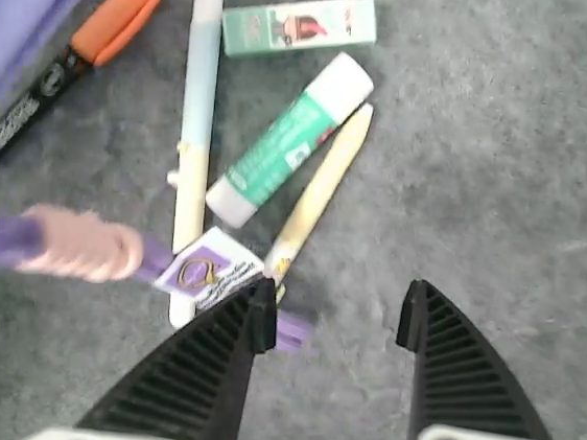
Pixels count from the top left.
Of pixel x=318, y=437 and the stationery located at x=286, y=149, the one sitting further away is pixel x=318, y=437.
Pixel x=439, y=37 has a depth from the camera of 19.8 cm.
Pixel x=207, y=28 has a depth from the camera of 19.2 cm.
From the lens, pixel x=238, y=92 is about 20.4 cm away.
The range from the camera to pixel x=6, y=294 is 22.0 cm.
